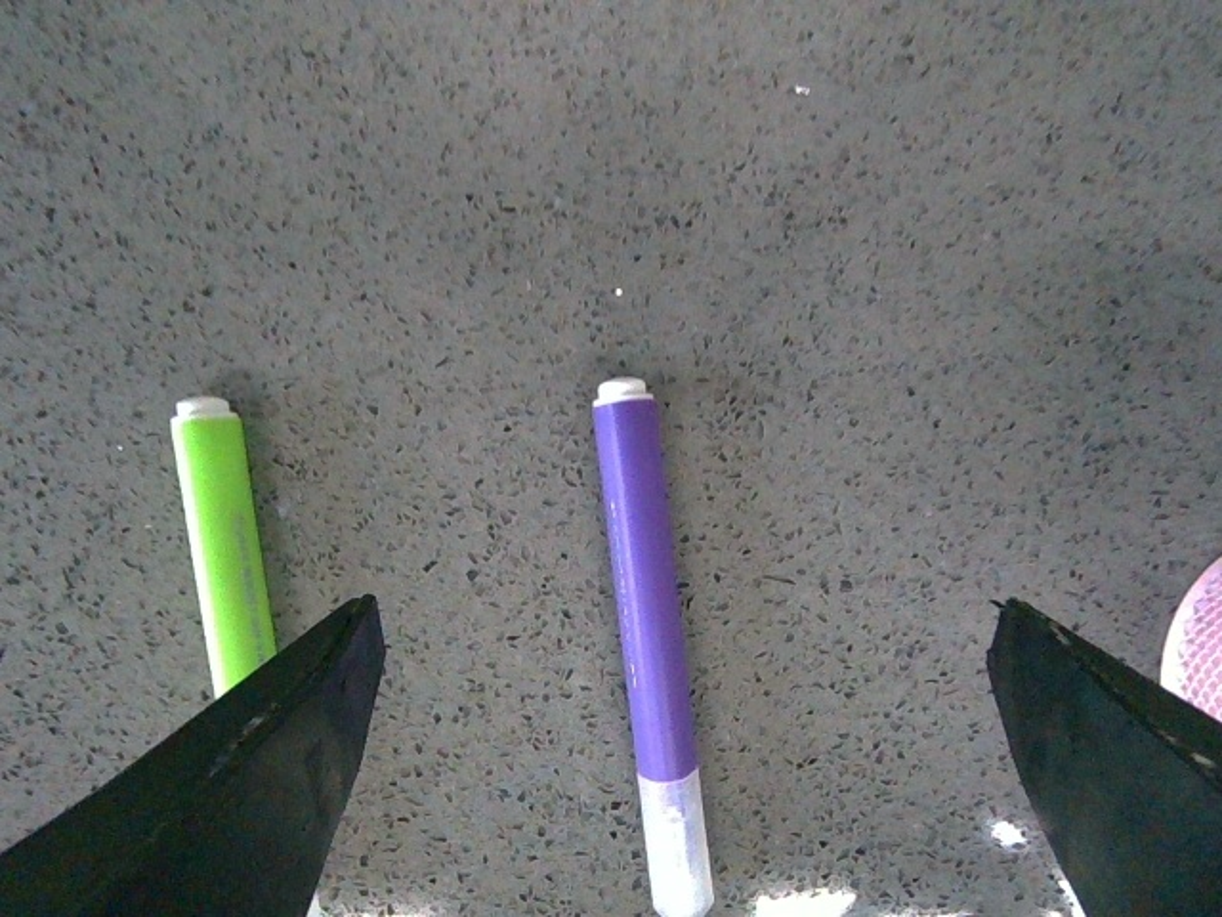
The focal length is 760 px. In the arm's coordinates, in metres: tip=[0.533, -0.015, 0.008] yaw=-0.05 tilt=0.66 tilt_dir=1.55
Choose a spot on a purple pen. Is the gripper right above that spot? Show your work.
Purple pen: at (625, 409)
Going straight down, the gripper lands at: (649, 605)
Offset right in the image: about -0.007 m
Offset up in the image: about 0.047 m
Image right, in the arm's axes = (cos(yaw), sin(yaw)) = (cos(-0.05), sin(-0.05)) = (0.999, -0.050)
Image up, in the arm's axes = (-sin(yaw), cos(yaw)) = (0.050, 0.999)
Move = offset right * image right + offset up * image up = -0.007 * (0.999, -0.050) + 0.047 * (0.050, 0.999) = (-0.005, 0.047) m
Target = tip + move = (0.533, -0.015) + (-0.005, 0.047) = (0.528, 0.032) m
Distance to move = sqrt((-0.005)^2 + 0.047^2) = 0.047 m
Lined up (within 0.02 m)? 0.047 >= 0.02, so no
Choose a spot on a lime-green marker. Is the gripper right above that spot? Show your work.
Lime-green marker: at (210, 440)
Going straight down, the gripper lands at: (649, 605)
Offset right in the image: about -0.105 m
Offset up in the image: about 0.037 m
Image right, in the arm's axes = (cos(yaw), sin(yaw)) = (cos(-0.05), sin(-0.05)) = (0.999, -0.050)
Image up, in the arm's axes = (-sin(yaw), cos(yaw)) = (0.050, 0.999)
Move = offset right * image right + offset up * image up = -0.105 * (0.999, -0.050) + 0.037 * (0.050, 0.999) = (-0.103, 0.042) m
Target = tip + move = (0.533, -0.015) + (-0.103, 0.042) = (0.430, 0.027) m
Distance to move = sqrt((-0.103)^2 + 0.042^2) = 0.111 m
Lined up (within 0.02 m)? 0.111 >= 0.02, so no
